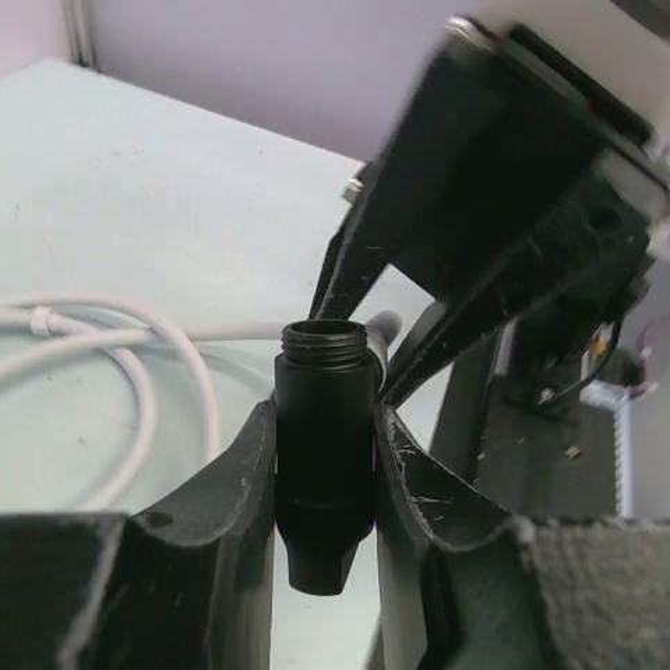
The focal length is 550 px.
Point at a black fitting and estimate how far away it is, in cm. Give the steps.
Pixel: (325, 376)
Edges: (325, 320), (325, 593)
Apparent size = 593 - 320 = 273 px
Physical size ≈ 6.7 cm
Depth = focal length * physical size / apparent size = 550 * 6.7 / 273 = 13.5 cm
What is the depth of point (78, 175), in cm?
62.9
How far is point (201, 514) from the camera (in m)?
0.082
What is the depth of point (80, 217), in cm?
57.9
